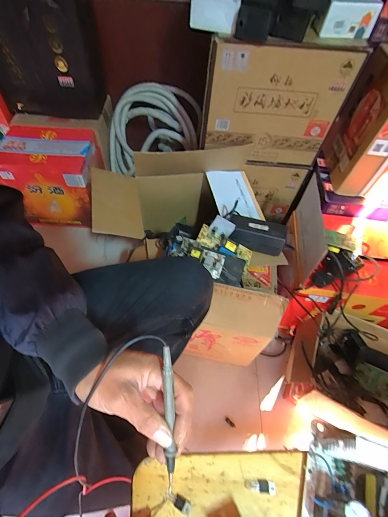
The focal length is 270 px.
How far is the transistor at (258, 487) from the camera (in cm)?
27.2
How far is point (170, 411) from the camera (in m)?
0.262
